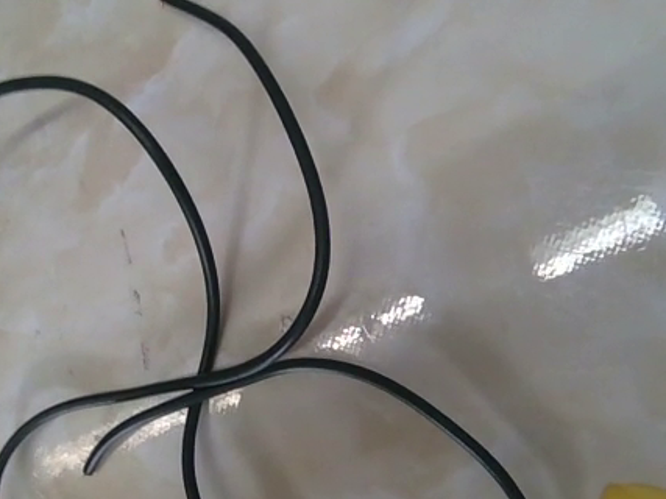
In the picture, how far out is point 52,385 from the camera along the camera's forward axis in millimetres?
161

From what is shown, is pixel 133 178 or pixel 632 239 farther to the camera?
pixel 133 178

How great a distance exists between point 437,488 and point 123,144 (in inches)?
4.59

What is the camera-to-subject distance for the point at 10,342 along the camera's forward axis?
0.539ft

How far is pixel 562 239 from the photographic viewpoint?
13.8cm

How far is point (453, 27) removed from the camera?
0.145 meters

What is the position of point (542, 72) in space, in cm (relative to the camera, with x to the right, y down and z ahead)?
(4.6, -3.9, 14.1)

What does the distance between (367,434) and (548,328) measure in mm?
48

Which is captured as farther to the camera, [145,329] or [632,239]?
[145,329]

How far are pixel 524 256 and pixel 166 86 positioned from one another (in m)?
0.098

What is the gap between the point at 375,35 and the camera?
0.487 ft

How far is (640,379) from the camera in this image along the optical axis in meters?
0.134

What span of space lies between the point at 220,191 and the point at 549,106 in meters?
0.079

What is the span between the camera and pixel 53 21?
0.544 ft

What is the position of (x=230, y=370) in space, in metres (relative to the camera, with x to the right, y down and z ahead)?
(-0.025, 0.030, 0.149)

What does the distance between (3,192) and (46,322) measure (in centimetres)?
3.8

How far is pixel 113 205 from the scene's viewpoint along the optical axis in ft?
0.525

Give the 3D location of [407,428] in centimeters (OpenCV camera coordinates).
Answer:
(1.7, 4.2, 14.3)

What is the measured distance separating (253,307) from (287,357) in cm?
1.5

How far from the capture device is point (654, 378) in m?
0.133
